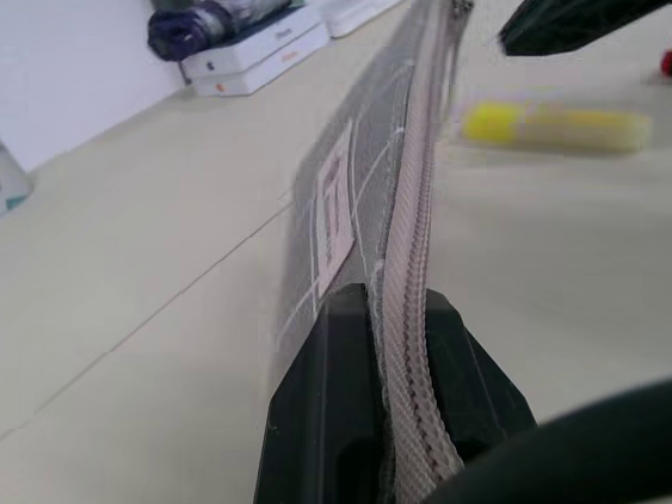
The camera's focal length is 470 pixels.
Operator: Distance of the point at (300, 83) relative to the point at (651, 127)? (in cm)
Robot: 37.8 cm
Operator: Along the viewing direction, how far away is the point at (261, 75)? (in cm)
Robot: 54.7 cm
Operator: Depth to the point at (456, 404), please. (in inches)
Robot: 2.4 in
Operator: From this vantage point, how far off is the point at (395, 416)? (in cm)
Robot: 6.1 cm
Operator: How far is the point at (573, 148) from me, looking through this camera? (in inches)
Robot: 11.2 in
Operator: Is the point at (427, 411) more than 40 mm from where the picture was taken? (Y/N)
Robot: Y
